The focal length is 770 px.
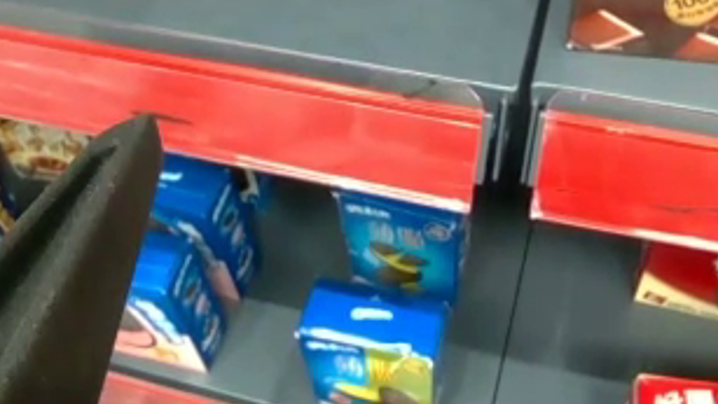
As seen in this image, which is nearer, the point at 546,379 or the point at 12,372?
the point at 12,372

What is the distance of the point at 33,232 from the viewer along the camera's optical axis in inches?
3.75

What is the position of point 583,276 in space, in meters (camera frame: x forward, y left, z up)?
(0.693, -0.206, -0.068)

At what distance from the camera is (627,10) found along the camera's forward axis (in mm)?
261

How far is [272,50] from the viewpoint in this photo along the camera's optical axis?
293 millimetres

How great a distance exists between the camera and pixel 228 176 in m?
0.62

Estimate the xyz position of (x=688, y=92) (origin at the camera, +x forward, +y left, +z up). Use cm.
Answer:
(27.0, -12.0, 4.0)

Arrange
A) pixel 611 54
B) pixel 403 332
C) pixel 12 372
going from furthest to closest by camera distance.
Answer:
pixel 403 332, pixel 611 54, pixel 12 372

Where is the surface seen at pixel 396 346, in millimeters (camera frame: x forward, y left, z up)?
(540, -27, -101)

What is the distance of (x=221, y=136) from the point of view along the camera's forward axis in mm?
310

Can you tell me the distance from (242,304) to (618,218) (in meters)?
0.46

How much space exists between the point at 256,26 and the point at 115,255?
0.21 m

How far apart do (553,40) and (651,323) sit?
451 millimetres

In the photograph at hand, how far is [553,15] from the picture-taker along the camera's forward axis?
293mm

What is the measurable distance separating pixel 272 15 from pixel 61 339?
0.772ft

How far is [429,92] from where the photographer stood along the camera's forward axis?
28.2 centimetres

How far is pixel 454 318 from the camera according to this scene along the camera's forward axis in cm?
68.4

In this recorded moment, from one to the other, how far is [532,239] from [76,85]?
1.638ft

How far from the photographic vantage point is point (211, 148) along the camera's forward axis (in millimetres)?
314

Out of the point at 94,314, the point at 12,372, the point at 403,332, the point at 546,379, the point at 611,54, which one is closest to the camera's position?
the point at 12,372

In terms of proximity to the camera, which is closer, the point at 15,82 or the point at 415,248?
the point at 15,82

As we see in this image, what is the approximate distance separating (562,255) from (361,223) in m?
0.21

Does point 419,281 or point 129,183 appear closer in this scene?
point 129,183
